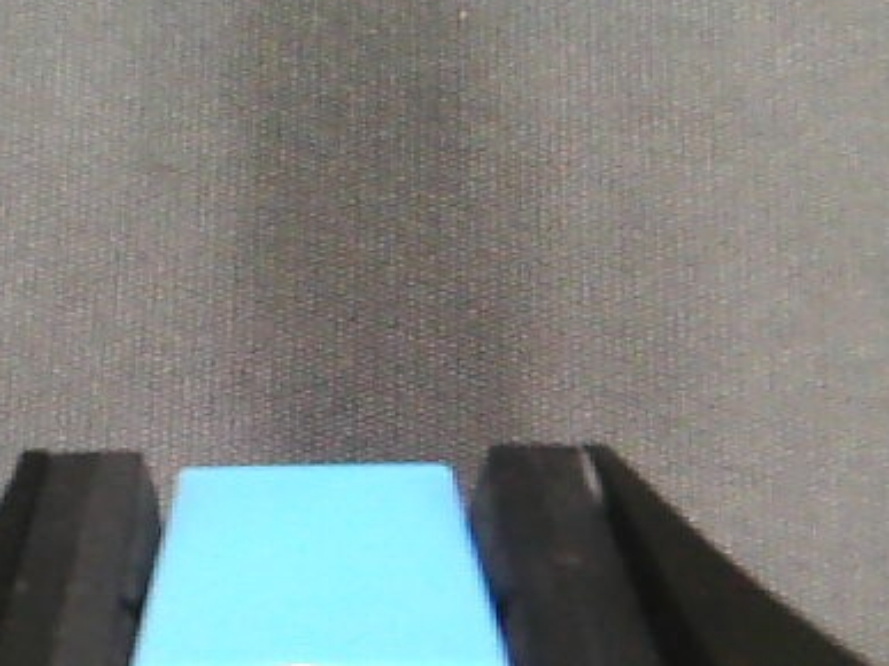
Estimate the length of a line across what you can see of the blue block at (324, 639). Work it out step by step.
Real span ≈ 2.7 cm
Edges: (136, 639), (504, 639)
Apparent span = 504 - 136 = 368 px
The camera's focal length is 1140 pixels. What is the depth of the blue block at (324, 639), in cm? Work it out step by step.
Distance from the camera = focal length × real span / apparent span = 1140 × 2.7 / 368 = 8.4 cm
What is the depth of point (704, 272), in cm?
25.8
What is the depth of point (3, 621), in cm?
8.5
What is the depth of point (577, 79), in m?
0.265
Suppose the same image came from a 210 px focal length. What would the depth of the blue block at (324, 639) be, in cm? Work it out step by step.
Distance from the camera = focal length × real span / apparent span = 210 × 2.7 / 368 = 1.5 cm
